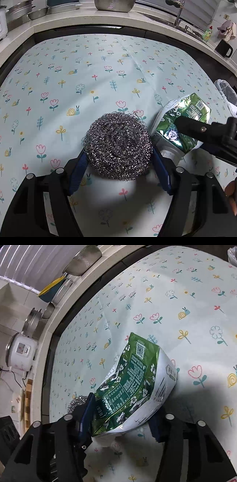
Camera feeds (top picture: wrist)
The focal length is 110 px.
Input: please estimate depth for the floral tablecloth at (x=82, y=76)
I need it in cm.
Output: 19.3 cm from the camera.
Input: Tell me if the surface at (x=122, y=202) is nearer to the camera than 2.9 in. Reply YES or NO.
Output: NO
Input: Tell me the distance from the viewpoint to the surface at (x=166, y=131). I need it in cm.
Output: That's 11.0 cm.
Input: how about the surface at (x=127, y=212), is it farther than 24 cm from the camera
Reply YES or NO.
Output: NO
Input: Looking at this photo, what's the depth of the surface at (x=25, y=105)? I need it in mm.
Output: Approximately 148 mm.
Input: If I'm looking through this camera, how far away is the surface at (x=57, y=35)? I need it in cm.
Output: The surface at (x=57, y=35) sits about 31.9 cm away.
